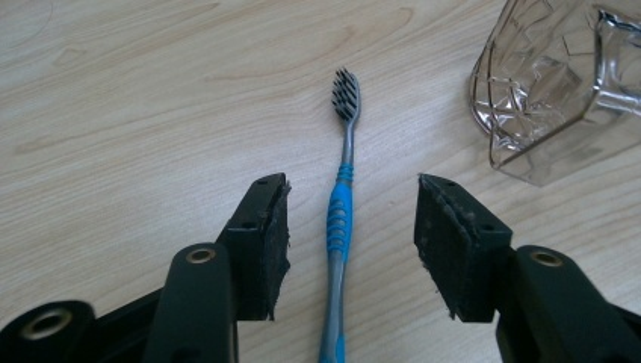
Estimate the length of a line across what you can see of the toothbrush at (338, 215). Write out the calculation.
Physical size ≈ 1.2 cm
Edges: (327, 215), (352, 216)
Size in the image = √((352 − 327)² + (216 − 215)²) = 25 px
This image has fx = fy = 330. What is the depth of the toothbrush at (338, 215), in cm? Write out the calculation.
Distance = focal length × physical size / size in the image = 330 × 1.2 / 25 = 15.8 cm
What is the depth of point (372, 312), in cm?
15.4
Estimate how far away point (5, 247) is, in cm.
17.1
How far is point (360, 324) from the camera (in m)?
0.152
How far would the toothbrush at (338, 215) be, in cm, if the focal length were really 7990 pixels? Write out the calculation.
Distance = focal length × physical size / size in the image = 7990 × 1.2 / 25 = 383.5 cm
